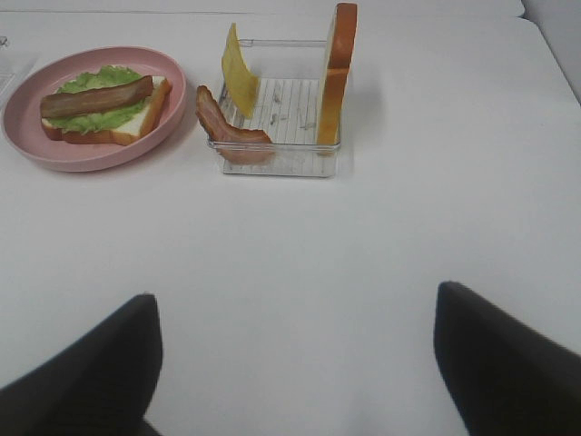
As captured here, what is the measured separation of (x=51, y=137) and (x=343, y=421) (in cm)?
42.4

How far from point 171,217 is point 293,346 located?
17.9 centimetres

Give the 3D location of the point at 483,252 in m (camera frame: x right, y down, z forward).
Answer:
(0.173, 0.045, 0.410)

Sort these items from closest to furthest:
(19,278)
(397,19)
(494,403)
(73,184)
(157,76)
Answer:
(494,403), (19,278), (73,184), (157,76), (397,19)

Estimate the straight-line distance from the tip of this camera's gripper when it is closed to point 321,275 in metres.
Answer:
0.283

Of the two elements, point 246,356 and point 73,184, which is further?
point 73,184

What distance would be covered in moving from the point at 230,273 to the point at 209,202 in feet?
0.291

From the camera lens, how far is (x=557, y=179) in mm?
462

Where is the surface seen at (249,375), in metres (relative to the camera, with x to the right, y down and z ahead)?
(-0.032, 0.132, 0.347)

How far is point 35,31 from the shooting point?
0.679 metres

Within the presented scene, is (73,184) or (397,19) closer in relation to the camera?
(73,184)

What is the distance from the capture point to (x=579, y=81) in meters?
0.546

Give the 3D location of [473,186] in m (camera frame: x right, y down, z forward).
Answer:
(0.184, -0.015, 0.460)

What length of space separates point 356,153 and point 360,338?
21.0cm

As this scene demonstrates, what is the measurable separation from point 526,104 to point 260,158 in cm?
32.3

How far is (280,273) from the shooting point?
0.402m

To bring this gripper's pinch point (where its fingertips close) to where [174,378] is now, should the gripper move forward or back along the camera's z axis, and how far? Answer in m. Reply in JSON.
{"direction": "forward", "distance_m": 0.227}

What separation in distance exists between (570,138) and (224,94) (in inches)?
14.96

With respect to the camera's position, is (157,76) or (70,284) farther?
(157,76)

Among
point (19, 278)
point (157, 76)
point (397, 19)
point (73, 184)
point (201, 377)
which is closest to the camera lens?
point (201, 377)

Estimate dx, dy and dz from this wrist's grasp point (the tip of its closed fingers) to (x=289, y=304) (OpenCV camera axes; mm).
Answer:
(-2, 56, 262)

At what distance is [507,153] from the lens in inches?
19.20

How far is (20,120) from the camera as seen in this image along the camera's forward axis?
0.523m

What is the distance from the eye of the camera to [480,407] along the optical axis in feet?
0.322

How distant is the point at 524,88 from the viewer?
55.7cm

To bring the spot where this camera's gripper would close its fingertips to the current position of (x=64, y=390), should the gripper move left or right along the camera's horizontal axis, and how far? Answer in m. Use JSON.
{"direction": "left", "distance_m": 0.037}

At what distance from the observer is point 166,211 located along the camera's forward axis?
1.486 feet
